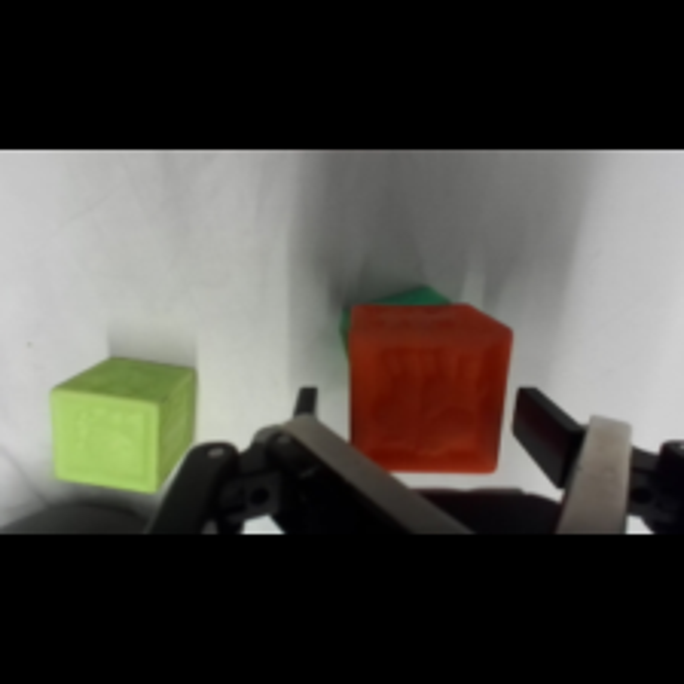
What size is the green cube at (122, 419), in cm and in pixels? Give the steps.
Real size: about 7.2 cm
Edge pixels: (114, 488), (130, 361)
Apparent size = sqrt((130 - 114)^2 + (488 - 361)^2) = 128 px
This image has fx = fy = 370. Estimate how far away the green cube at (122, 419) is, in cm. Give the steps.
Depth = focal length * real size / apparent size = 370 * 7.2 / 128 = 20.8 cm
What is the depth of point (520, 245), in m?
0.21
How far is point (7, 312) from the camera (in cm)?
22.6
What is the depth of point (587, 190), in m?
0.20
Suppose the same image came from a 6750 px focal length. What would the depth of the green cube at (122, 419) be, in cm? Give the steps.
Depth = focal length * real size / apparent size = 6750 * 7.2 / 128 = 379.7 cm
